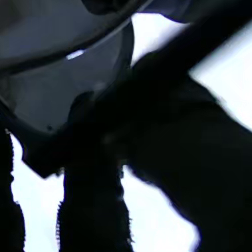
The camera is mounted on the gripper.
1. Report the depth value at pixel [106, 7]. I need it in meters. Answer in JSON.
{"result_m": 0.123}
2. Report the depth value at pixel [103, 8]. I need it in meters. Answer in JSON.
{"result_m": 0.123}
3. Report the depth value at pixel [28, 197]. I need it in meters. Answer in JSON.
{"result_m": 0.459}
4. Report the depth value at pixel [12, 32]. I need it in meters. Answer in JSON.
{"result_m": 0.104}
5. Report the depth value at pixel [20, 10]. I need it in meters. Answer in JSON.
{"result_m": 0.106}
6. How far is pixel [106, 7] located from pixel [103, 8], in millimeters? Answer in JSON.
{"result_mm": 1}
